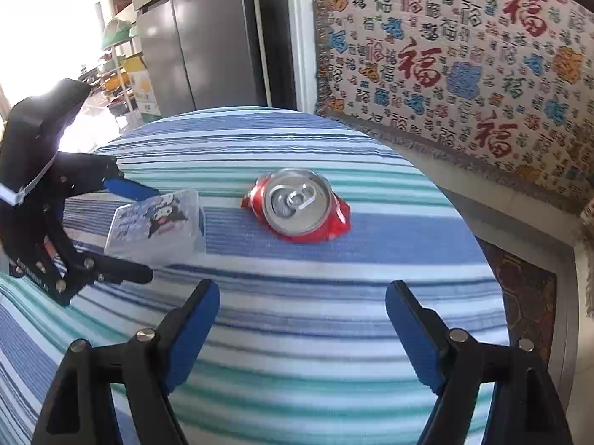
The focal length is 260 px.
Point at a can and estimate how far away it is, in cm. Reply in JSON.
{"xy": [300, 204], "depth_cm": 19.9}
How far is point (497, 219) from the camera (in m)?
0.648
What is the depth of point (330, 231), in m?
0.204
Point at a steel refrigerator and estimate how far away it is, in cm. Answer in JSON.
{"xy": [197, 25], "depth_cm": 73.5}
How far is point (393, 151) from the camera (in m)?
0.291
